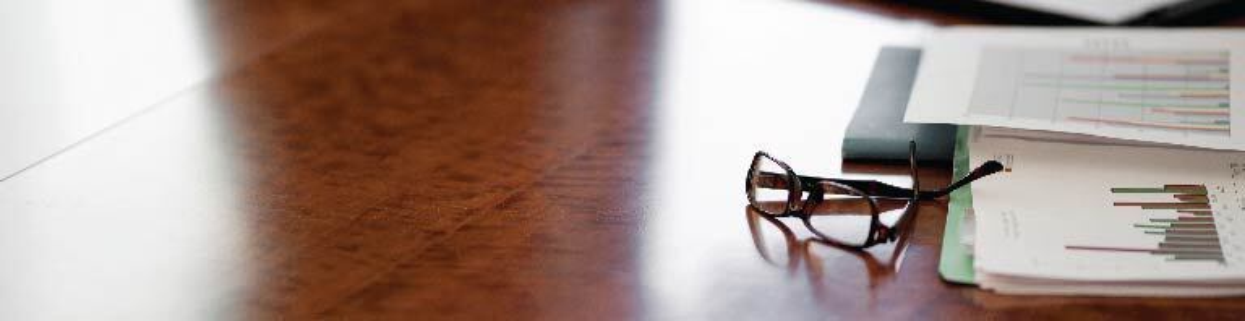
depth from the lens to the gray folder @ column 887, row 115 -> 153.9 cm or so.
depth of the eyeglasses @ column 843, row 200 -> 142.7 cm or so.
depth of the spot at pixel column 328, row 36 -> 182.9 cm or so.
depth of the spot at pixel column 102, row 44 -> 181.9 cm or so.
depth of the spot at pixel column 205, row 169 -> 152.4 cm or so.
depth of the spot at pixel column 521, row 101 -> 165.2 cm or so.
